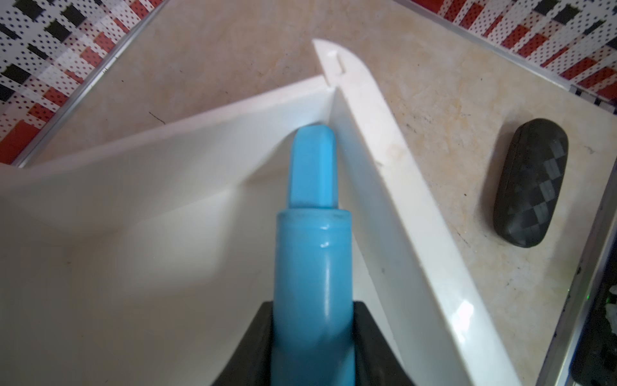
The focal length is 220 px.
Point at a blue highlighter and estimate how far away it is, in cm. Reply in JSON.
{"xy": [313, 358], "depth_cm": 7.3}
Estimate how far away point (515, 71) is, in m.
0.331
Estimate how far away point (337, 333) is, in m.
0.077
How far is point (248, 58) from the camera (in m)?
0.339
